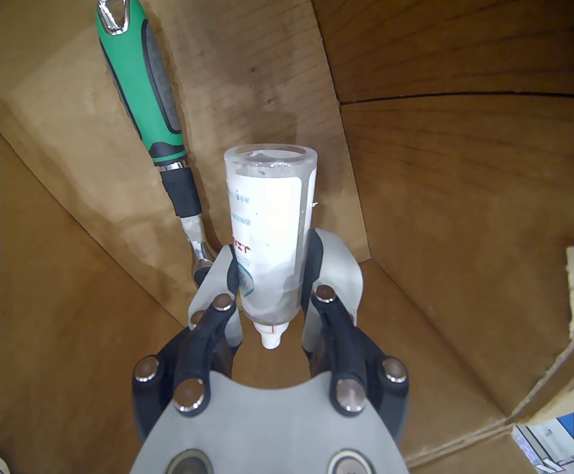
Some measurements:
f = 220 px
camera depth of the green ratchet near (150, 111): 4.8 inches.
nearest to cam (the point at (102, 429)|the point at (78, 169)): The point at (102, 429).
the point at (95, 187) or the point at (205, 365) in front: The point at (205, 365).
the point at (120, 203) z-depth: 6.6 inches.
